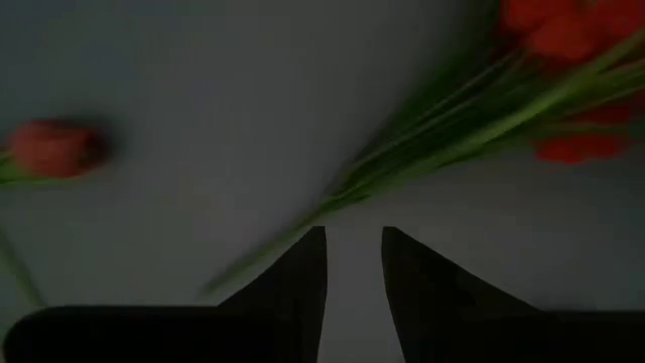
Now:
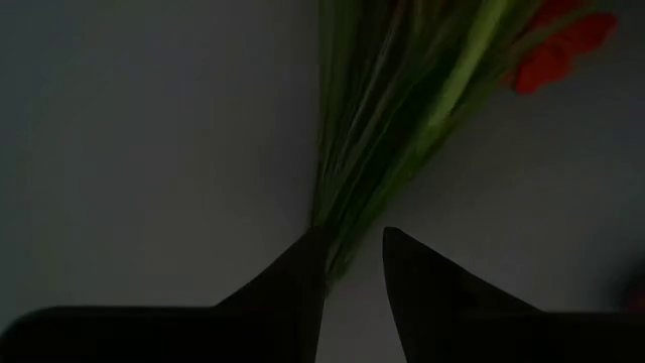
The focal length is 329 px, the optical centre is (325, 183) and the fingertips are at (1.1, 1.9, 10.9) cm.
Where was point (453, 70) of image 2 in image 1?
[507, 116]
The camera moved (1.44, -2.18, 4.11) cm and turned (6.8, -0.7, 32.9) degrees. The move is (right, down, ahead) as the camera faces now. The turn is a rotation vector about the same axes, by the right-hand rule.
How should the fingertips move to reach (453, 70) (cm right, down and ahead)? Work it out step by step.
Same point in image 1: (507, 116)
Lens distortion: too large to triangulate
Estimated depth ~ 9.9 cm
Right of the camera = (x - centre x) * depth / focal length = (453 - 325) * 9.9 / 329 = 3.9 cm
Down from the camera = (y - centre y) * depth / focal length = (70 - 183) * 9.9 / 329 = -3.4 cm
Offset = (right, down, depth) - fingertips = (3.9, -3.4, 9.9) - (1.1, 1.9, 10.9) = (2.8, -5.3, -1.0) cm
Between the fingers? no
